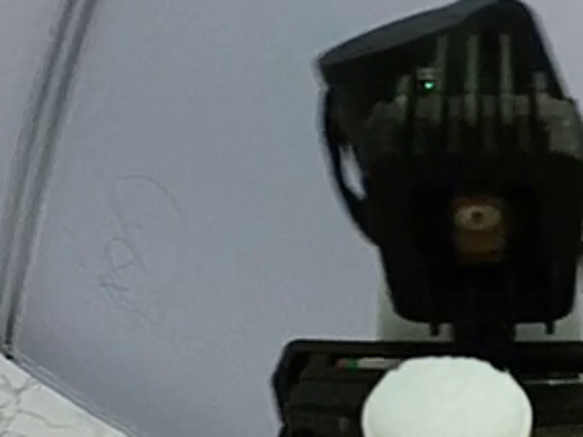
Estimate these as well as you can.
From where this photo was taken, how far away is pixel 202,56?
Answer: Approximately 687 mm.
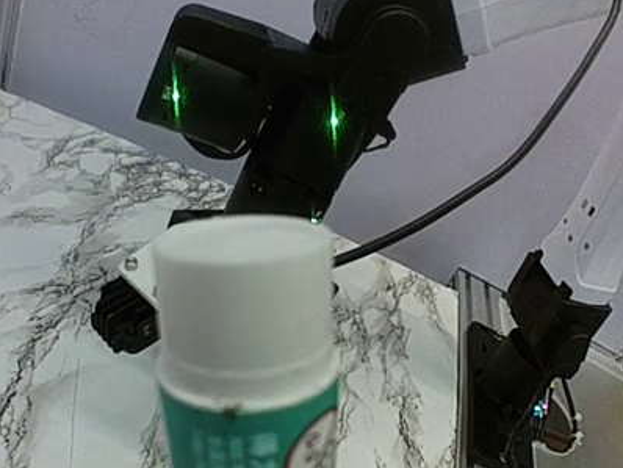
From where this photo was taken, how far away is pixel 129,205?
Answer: Approximately 512 mm.
